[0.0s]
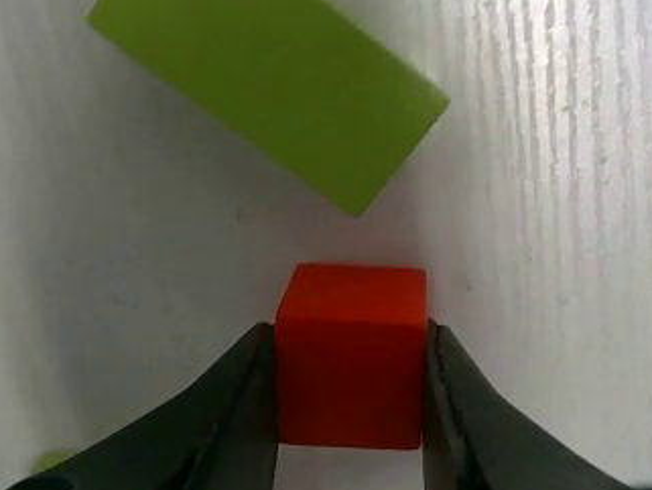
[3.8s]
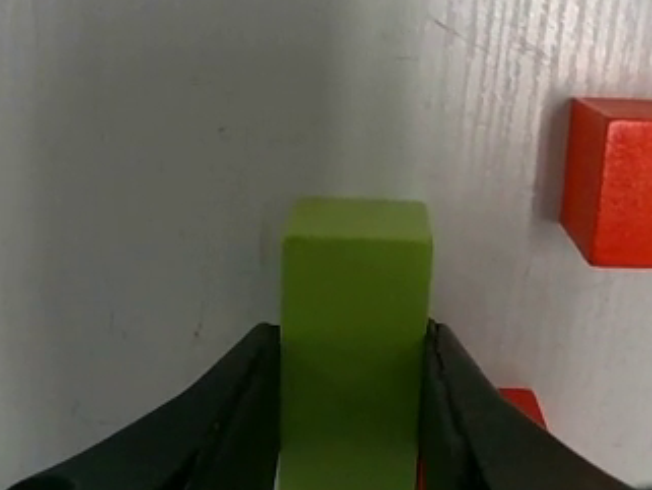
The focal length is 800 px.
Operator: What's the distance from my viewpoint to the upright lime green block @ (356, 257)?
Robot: ~12.8 cm
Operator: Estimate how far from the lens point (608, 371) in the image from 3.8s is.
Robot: ~15.8 cm
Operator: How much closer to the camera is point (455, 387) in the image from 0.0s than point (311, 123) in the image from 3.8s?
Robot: 3.9 cm
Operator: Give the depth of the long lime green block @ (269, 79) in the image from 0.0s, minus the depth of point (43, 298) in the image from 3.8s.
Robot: -4.4 cm
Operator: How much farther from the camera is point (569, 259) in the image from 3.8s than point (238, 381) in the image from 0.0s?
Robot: 3.9 cm
